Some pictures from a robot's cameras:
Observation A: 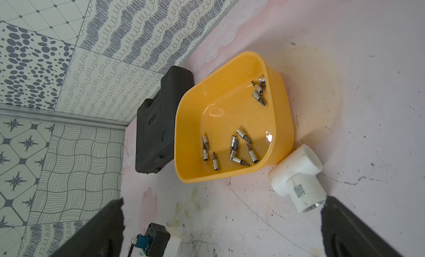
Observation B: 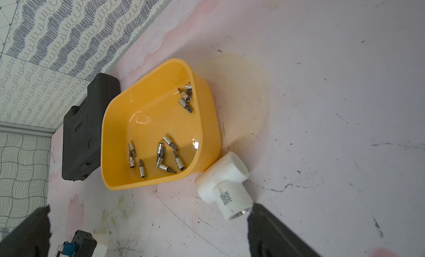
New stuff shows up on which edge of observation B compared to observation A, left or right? Right.
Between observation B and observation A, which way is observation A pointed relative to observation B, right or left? Left.
